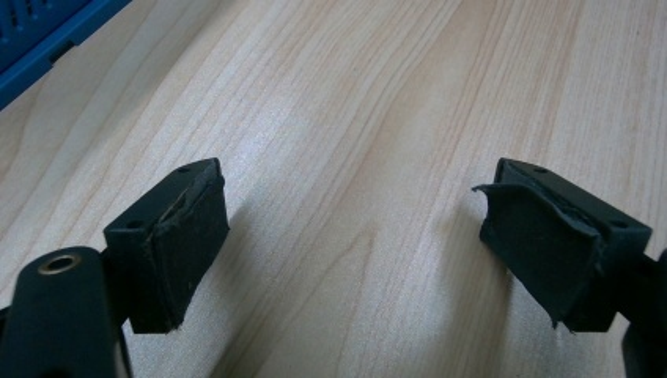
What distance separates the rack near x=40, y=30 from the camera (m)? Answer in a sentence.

The depth of the rack near x=40, y=30 is 0.121 m.

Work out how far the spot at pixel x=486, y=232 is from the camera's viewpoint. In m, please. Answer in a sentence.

The spot at pixel x=486, y=232 has a depth from the camera of 0.098 m.

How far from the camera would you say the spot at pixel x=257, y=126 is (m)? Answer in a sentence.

The camera sees the spot at pixel x=257, y=126 at a depth of 0.115 m.

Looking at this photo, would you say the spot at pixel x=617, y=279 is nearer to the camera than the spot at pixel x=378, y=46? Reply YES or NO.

YES

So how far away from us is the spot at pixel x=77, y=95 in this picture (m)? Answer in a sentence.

Looking through the camera, the spot at pixel x=77, y=95 is about 0.120 m away.

